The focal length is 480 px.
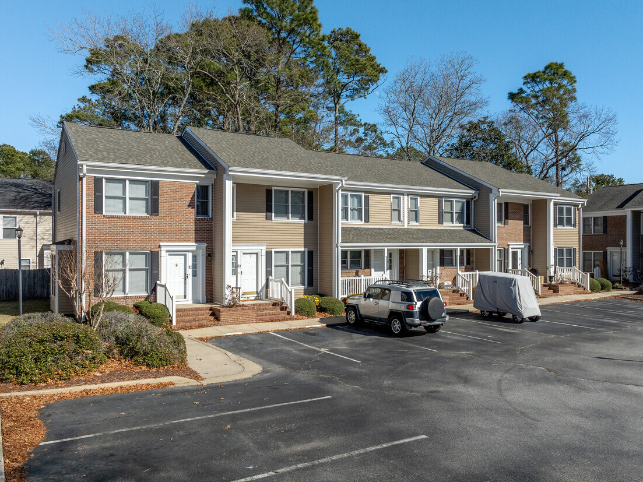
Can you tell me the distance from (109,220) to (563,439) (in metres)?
17.6

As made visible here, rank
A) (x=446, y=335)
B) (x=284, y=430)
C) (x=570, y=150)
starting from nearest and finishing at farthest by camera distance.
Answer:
(x=284, y=430) → (x=446, y=335) → (x=570, y=150)

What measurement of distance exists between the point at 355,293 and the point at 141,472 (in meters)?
18.4

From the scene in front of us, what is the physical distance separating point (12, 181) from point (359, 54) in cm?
3142

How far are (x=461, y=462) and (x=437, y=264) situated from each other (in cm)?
2233

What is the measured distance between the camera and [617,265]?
38.8 m

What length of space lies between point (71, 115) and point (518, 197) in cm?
3540

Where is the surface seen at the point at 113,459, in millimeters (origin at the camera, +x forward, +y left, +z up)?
(7247, 3105, -3262)

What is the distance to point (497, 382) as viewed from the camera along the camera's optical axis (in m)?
11.6

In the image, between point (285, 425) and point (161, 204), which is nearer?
point (285, 425)

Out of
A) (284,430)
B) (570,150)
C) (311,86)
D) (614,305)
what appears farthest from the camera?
(570,150)

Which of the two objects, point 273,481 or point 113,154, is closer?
point 273,481

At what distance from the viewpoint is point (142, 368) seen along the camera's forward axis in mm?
12750

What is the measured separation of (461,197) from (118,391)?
2495cm

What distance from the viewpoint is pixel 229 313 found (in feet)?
65.4

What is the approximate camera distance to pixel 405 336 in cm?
1756

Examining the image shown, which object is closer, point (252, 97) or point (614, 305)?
point (614, 305)

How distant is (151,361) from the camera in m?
12.8

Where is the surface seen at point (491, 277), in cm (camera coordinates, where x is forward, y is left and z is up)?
(2207, -775, -165)

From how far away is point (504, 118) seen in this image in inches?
2182

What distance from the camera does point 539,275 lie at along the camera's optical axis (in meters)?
32.8

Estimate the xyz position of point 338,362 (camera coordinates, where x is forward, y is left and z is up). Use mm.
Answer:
(13731, -497, -3439)

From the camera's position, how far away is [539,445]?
7816 mm
